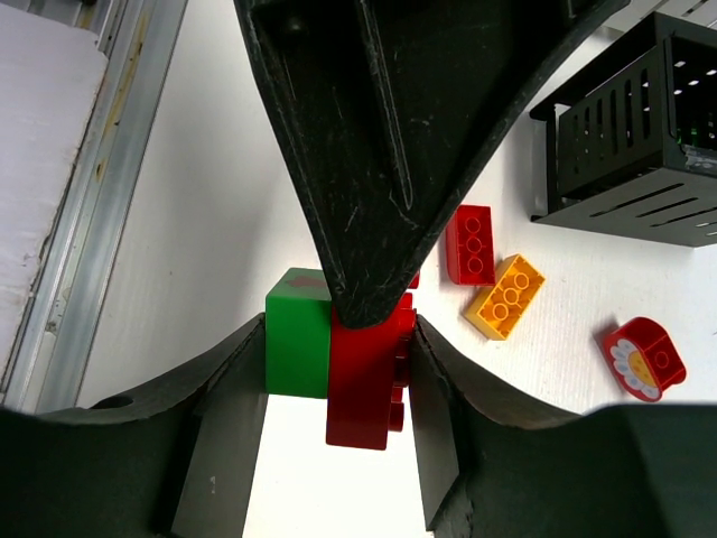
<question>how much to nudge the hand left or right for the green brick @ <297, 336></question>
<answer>Left: 1.1 centimetres.</answer>
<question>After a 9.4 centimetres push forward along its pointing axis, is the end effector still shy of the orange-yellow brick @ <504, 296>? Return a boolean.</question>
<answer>True</answer>
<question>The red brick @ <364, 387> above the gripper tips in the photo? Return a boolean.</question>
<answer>False.</answer>
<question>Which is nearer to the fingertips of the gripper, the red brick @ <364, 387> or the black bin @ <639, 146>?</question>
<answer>The red brick.</answer>
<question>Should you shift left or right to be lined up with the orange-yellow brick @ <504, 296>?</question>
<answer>Right.</answer>
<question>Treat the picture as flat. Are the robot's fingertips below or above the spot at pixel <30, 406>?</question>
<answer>Above.</answer>
